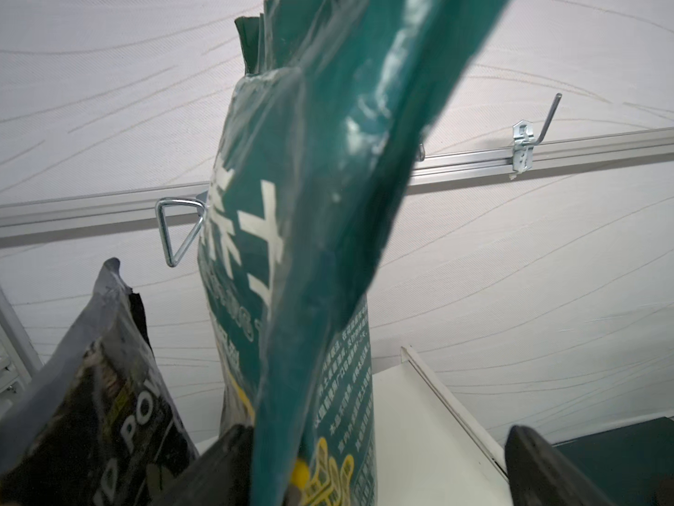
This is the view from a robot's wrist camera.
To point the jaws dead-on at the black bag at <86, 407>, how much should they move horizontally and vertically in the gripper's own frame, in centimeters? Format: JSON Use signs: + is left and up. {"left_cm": 9.9, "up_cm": 0.2}
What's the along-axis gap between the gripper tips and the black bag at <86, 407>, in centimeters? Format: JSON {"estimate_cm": 1.1}
